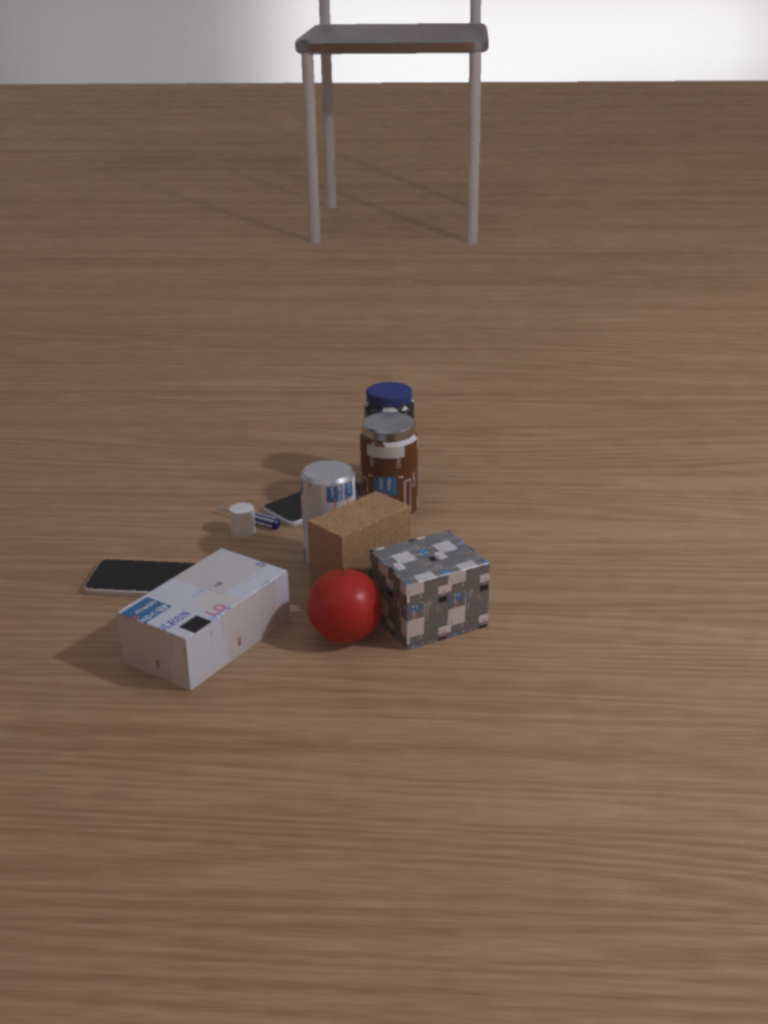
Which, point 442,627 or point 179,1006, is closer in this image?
point 179,1006

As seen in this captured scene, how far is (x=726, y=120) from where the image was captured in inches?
175.34

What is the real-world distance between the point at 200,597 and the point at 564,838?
47.5 centimetres

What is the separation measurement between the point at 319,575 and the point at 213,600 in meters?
0.16

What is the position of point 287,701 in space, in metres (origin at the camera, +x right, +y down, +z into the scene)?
(-0.099, 0.195, 1.238)

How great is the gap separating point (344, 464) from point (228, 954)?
667mm

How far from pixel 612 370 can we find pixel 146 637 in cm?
112.1

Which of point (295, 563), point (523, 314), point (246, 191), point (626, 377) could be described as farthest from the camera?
point (246, 191)

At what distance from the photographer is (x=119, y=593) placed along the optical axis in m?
1.43

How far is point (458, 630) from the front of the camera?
134.2cm

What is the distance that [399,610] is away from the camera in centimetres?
131.3

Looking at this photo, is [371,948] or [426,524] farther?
[426,524]

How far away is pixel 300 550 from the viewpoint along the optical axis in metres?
1.53

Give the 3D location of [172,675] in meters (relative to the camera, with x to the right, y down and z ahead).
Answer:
(-0.222, 0.172, 1.264)

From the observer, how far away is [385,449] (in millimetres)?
1544

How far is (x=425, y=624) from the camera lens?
131.6 centimetres

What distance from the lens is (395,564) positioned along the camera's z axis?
132.2 cm
